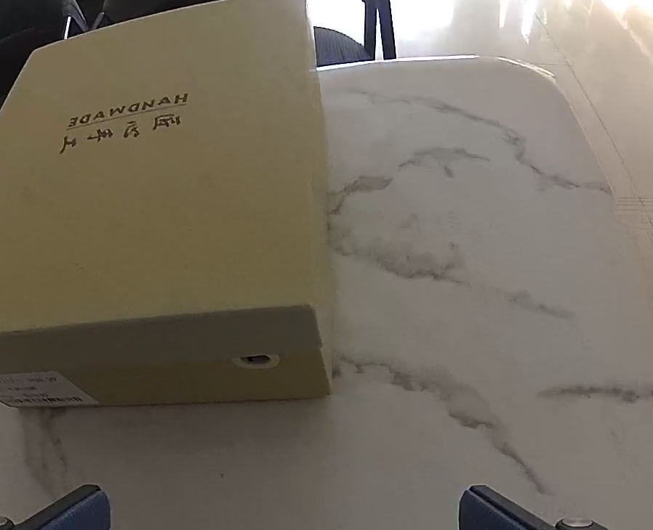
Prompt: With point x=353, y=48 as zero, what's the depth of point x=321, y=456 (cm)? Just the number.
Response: -71.8

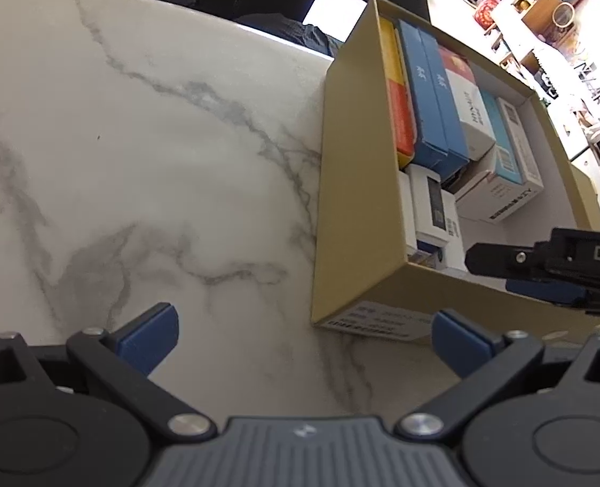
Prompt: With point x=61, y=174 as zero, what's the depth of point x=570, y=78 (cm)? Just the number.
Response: 179.9

